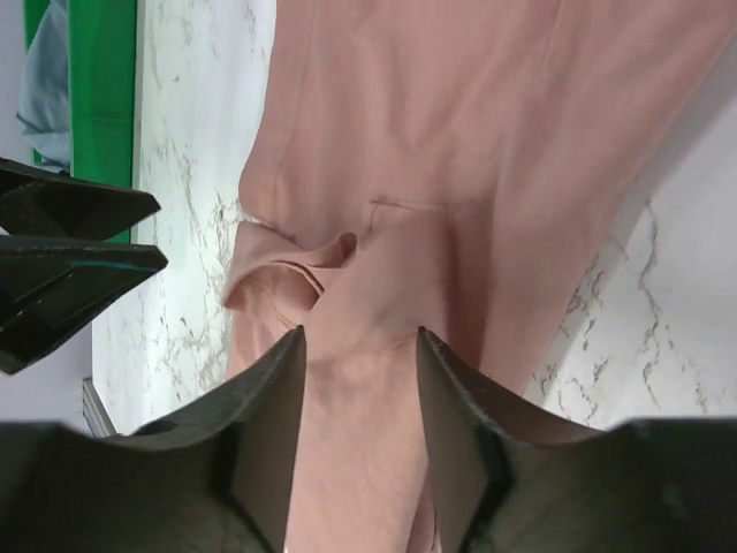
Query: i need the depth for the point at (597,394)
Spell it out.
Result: seventeen centimetres
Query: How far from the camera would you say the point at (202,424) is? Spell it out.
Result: eight centimetres
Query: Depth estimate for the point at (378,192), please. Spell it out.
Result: twenty-three centimetres
